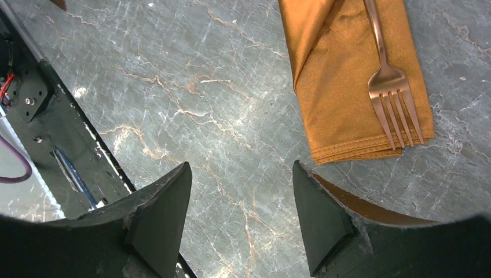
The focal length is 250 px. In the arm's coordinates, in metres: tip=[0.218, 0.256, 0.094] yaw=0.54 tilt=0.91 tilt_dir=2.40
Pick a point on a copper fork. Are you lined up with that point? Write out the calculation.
Copper fork: at (387, 83)
Going straight down, the gripper lands at: (275, 155)
Offset right in the picture ≈ 0.088 m
Offset up in the picture ≈ 0.057 m
Picture right, in the arm's axes = (cos(yaw), sin(yaw)) = (cos(0.54), sin(0.54)) = (0.858, 0.514)
Picture up, in the arm's axes = (-sin(yaw), cos(yaw)) = (-0.514, 0.858)
Move = offset right * picture right + offset up * picture up = 0.088 * (0.858, 0.514) + 0.057 * (-0.514, 0.858) = (0.046, 0.094) m
New position = tip + move = (0.218, 0.256) + (0.046, 0.094) = (0.264, 0.350) m
Length of the move = sqrt(0.046^2 + 0.094^2) = 0.105 m
Lined up (within 0.02 m)? 0.105 >= 0.02, so no
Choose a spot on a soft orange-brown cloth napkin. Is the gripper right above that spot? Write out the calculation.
Soft orange-brown cloth napkin: at (334, 62)
Going straight down, the gripper lands at: (275, 155)
Offset right in the picture ≈ 0.051 m
Offset up in the picture ≈ 0.077 m
Picture right, in the arm's axes = (cos(yaw), sin(yaw)) = (cos(0.54), sin(0.54)) = (0.858, 0.514)
Picture up, in the arm's axes = (-sin(yaw), cos(yaw)) = (-0.514, 0.858)
Move = offset right * picture right + offset up * picture up = 0.051 * (0.858, 0.514) + 0.077 * (-0.514, 0.858) = (0.004, 0.092) m
New position = tip + move = (0.218, 0.256) + (0.004, 0.092) = (0.222, 0.348) m
Length of the move = sqrt(0.004^2 + 0.092^2) = 0.092 m
Lined up (within 0.02 m)? 0.092 >= 0.02, so no
